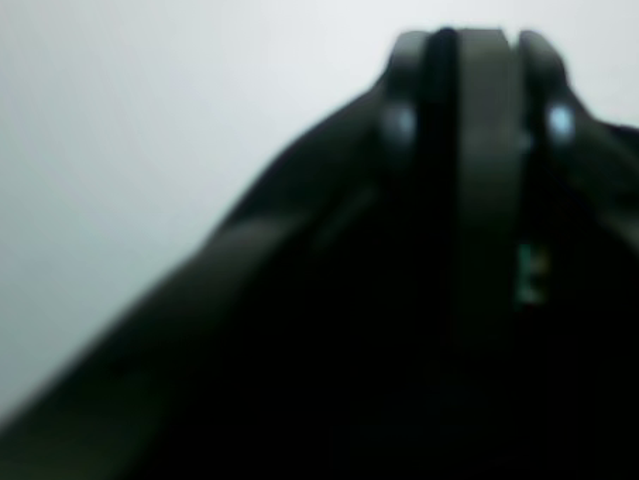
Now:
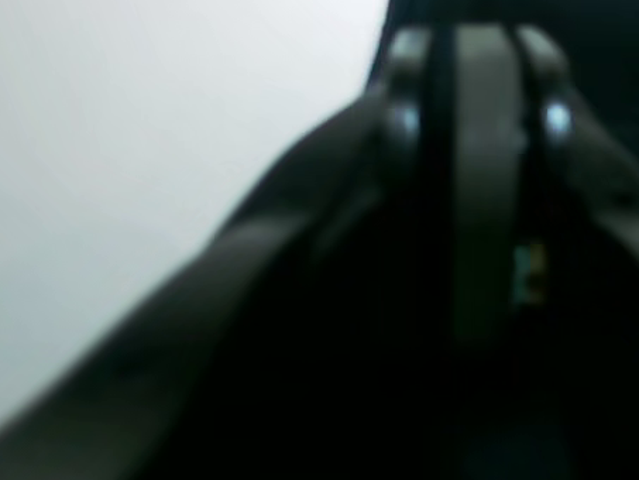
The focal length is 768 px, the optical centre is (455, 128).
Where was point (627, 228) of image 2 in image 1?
on the gripper
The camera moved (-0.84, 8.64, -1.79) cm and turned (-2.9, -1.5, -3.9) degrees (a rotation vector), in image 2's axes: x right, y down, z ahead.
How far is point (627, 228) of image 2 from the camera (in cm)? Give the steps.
Same point in image 1: it moves with the camera, so can't triangulate
Estimated depth ≈ 8.2 cm
